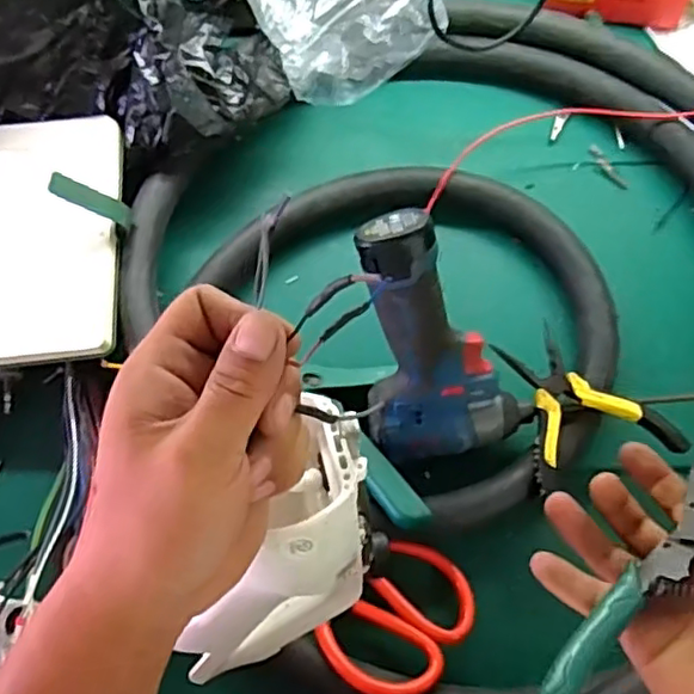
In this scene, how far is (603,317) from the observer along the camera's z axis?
0.593 metres

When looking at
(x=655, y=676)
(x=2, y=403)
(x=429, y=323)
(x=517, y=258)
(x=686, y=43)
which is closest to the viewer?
(x=655, y=676)

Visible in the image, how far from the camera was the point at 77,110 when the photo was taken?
2.018 ft

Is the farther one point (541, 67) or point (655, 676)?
point (541, 67)

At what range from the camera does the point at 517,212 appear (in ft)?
2.084

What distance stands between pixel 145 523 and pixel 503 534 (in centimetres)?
35.4

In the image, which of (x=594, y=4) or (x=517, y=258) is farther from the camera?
(x=594, y=4)

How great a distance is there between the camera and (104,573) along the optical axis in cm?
24.1

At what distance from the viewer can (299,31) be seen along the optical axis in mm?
587

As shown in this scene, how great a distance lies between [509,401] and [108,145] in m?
0.389

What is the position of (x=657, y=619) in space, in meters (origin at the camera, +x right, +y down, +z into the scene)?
(0.147, 0.130, 0.344)

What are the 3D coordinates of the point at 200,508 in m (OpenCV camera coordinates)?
(-0.049, 0.054, 0.237)

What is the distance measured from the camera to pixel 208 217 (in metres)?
0.667

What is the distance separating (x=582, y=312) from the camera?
605 mm

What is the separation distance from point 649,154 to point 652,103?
44 millimetres

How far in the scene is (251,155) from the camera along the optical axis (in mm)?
666

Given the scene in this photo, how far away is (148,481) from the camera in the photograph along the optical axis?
0.775ft

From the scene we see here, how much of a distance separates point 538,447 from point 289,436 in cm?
31.3

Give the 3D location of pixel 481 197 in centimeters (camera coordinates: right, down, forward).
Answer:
(11.5, -12.7, 63.5)

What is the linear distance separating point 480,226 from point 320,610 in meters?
0.361

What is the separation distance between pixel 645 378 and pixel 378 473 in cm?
26.7

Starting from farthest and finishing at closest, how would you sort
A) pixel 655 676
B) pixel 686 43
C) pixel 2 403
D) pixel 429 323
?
pixel 686 43, pixel 2 403, pixel 429 323, pixel 655 676
